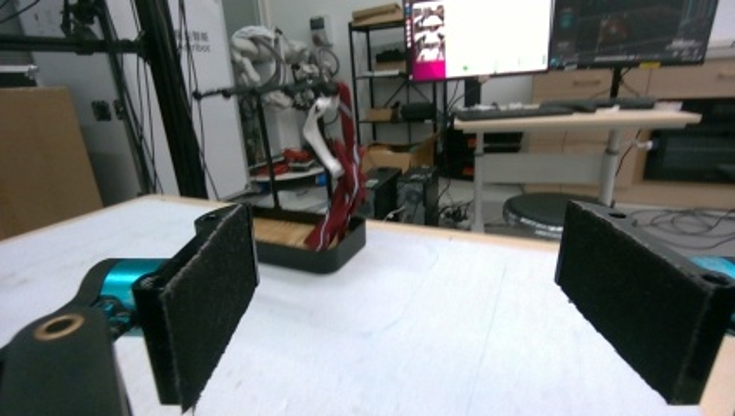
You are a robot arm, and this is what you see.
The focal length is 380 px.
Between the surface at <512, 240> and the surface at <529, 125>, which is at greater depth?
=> For the surface at <512, 240> versus the surface at <529, 125>, the deeper object is the surface at <529, 125>.
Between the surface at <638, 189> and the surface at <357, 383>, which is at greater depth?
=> For the surface at <638, 189> versus the surface at <357, 383>, the deeper object is the surface at <638, 189>.
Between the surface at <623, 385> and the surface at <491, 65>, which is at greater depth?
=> For the surface at <623, 385> versus the surface at <491, 65>, the deeper object is the surface at <491, 65>.
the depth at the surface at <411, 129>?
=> The surface at <411, 129> is at a depth of 3.42 metres.
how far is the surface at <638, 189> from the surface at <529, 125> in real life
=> distance from the surface at <529, 125> to the surface at <638, 189> is roughly 1.39 metres
